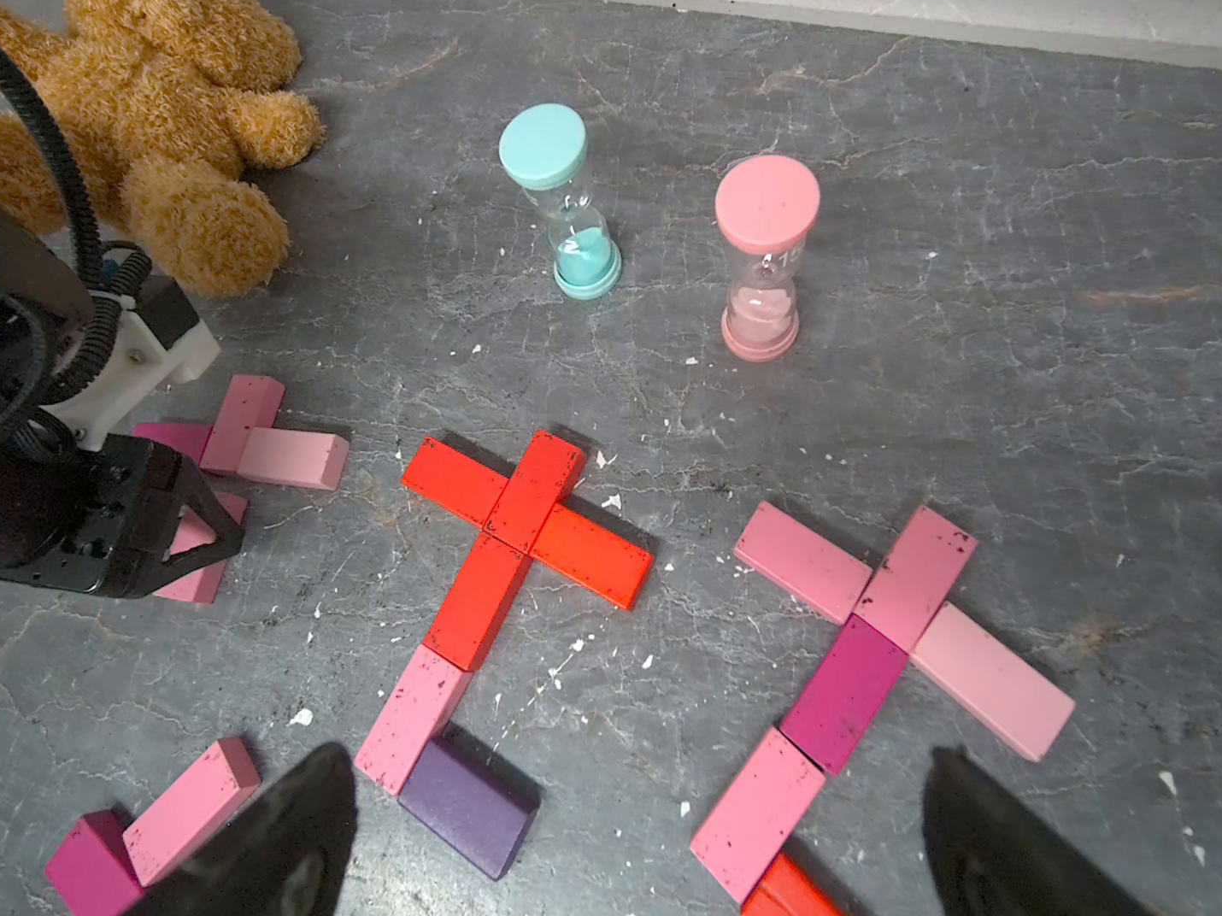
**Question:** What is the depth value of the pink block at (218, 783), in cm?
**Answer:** 28.8 centimetres.

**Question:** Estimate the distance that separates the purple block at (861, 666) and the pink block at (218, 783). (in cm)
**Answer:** roughly 31.9 centimetres

